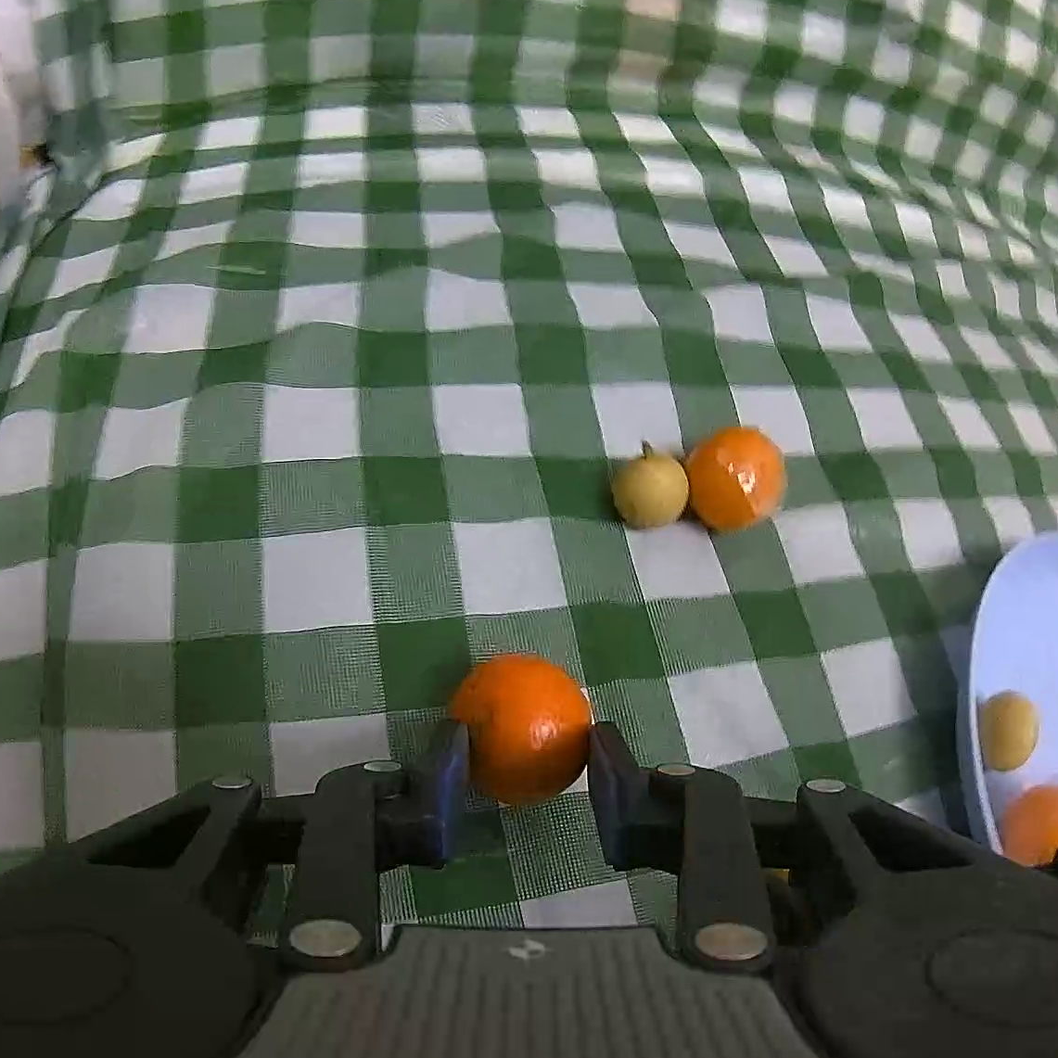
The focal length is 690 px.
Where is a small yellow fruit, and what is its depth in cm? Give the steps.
Position in the image: (649, 490)
Edges: (613, 504), (684, 472)
Size in pixels = sqrt((684 - 613)^2 + (504 - 472)^2) = 78 px
Actual size: about 2.7 cm
Distance from the camera = focal length * actual size / size in pixels = 690 * 2.7 / 78 = 23.9 cm
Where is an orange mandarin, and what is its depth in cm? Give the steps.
Position in the image: (521, 727)
Edges: (499, 655), (551, 797)
Size in pixels = sqrt((551 - 499)^2 + (797 - 655)^2) = 151 px
Actual size: about 3.4 cm
Distance from the camera = focal length * actual size / size in pixels = 690 * 3.4 / 151 = 15.5 cm
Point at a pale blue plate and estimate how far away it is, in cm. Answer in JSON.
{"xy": [1043, 602], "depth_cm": 24.6}
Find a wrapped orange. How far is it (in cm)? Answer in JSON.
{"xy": [737, 478], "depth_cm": 22.7}
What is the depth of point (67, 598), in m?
0.177
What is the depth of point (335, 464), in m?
0.220
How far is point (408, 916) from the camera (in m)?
0.163
